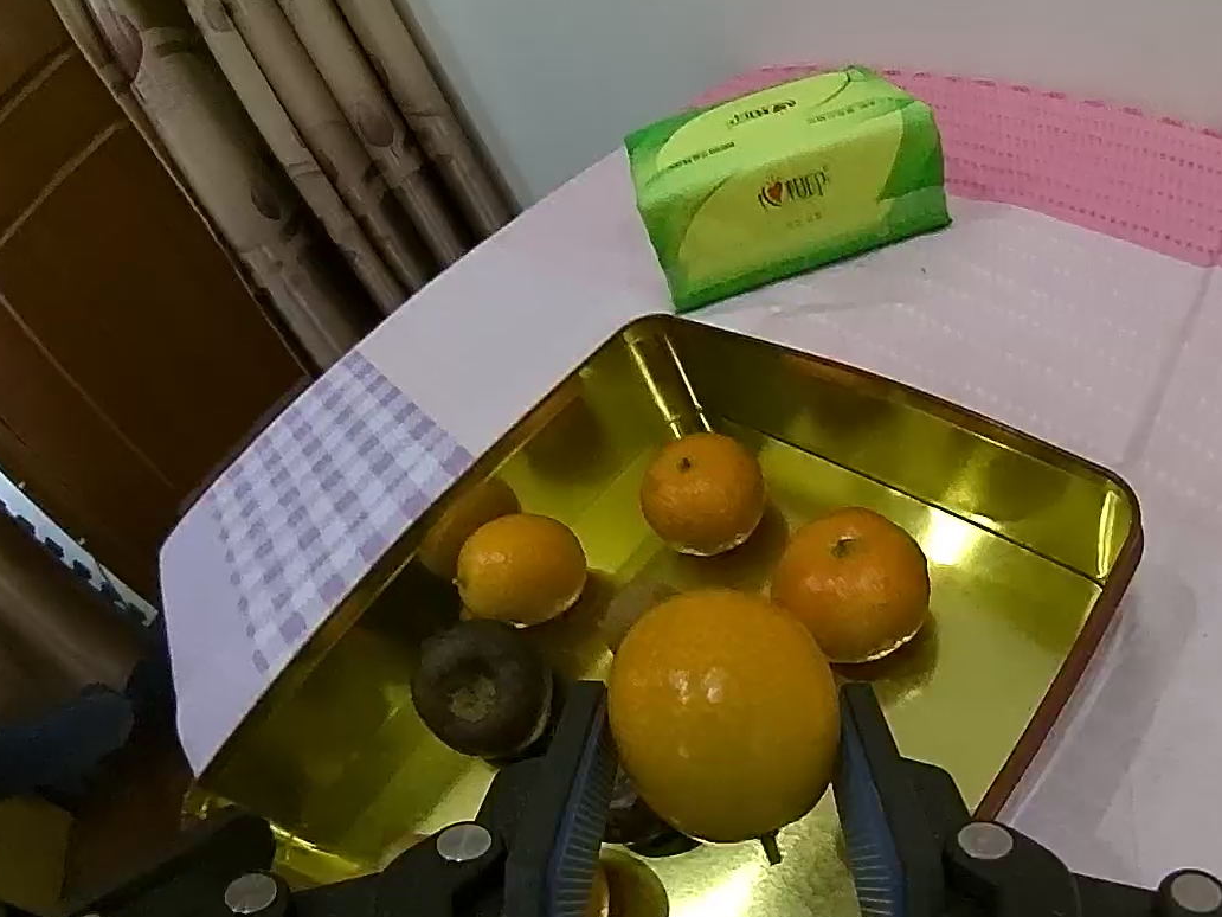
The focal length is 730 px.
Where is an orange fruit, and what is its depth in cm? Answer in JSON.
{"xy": [721, 693], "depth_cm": 10.2}
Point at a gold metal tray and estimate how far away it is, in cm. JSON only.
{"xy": [1030, 538], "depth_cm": 18.8}
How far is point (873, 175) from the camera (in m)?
0.281
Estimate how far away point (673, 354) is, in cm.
24.6
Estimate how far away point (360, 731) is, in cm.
21.9
